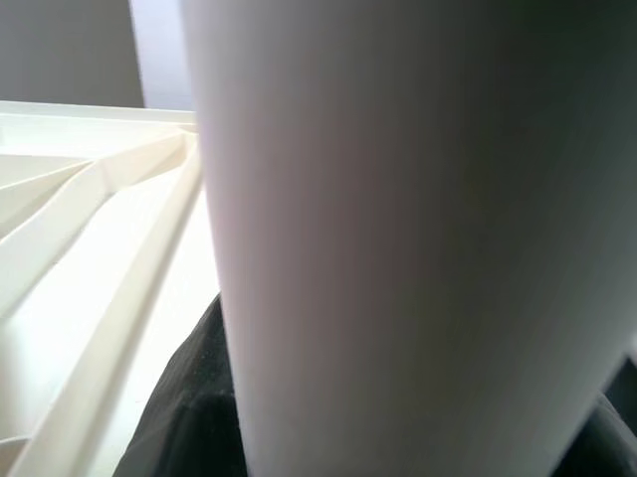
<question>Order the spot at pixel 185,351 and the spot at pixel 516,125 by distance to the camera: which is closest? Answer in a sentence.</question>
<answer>Of the spot at pixel 185,351 and the spot at pixel 516,125, the shallower in depth is the spot at pixel 516,125.</answer>
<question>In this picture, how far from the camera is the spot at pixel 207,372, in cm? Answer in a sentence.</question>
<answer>In this image, the depth of the spot at pixel 207,372 is roughly 6.1 centimeters.</answer>
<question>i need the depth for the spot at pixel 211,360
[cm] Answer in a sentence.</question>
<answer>The depth of the spot at pixel 211,360 is 6.3 centimeters.</answer>
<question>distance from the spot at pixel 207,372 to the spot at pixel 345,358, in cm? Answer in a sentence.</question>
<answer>Measured in 3D, the distance from the spot at pixel 207,372 to the spot at pixel 345,358 is 2.2 centimeters.</answer>
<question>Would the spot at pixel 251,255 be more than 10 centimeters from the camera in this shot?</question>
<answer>No.</answer>
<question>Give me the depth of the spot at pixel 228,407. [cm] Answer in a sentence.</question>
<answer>In this image, the depth of the spot at pixel 228,407 is roughly 6.0 centimeters.</answer>
